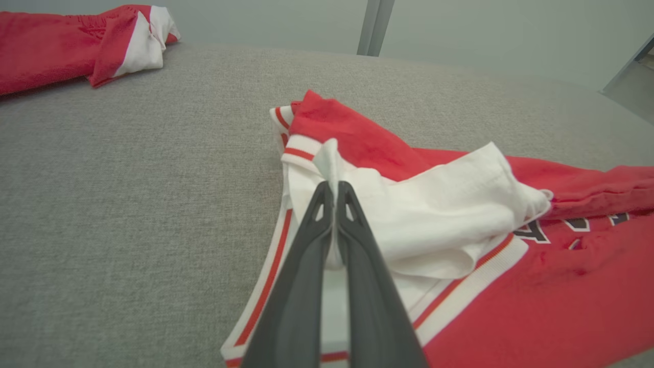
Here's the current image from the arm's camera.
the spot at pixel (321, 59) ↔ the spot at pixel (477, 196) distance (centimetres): 27.3
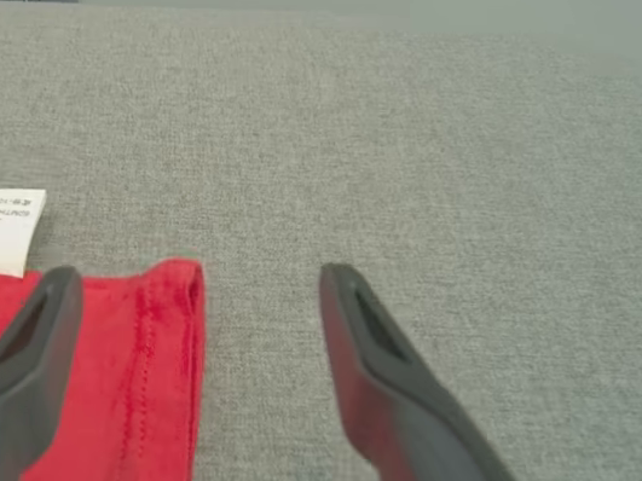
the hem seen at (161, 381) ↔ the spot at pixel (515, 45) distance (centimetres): 28.9
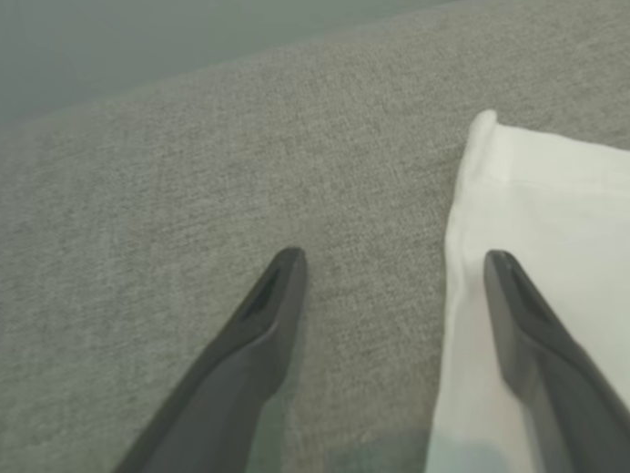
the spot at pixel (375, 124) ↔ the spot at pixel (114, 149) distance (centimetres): 8.4
